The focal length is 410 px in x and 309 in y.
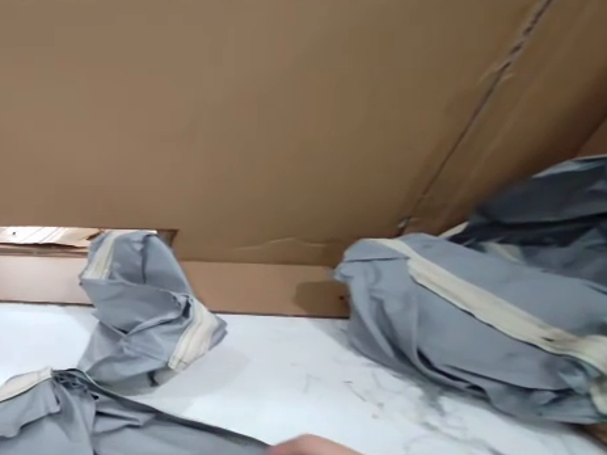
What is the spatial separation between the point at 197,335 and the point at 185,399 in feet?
0.291

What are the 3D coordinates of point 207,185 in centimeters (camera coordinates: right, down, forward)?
(-11.2, -8.5, 62.5)

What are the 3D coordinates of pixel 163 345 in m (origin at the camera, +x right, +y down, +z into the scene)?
(-0.090, 0.123, 0.329)

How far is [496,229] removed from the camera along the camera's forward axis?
28.53 inches

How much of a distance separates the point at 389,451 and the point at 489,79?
1.761 ft

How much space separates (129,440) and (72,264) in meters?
0.401

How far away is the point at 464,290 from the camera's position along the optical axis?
1.896 feet

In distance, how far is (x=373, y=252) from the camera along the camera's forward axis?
1.963 ft

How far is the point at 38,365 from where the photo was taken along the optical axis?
334 mm

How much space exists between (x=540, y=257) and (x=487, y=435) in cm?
30.2

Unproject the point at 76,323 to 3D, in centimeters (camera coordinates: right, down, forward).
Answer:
(-21.8, 13.6, 42.0)

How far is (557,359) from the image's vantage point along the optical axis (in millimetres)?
501

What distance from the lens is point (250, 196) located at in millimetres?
651

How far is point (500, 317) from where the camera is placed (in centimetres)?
55.7

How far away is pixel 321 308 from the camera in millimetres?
606

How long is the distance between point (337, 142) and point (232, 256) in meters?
0.225

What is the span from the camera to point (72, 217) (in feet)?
1.927
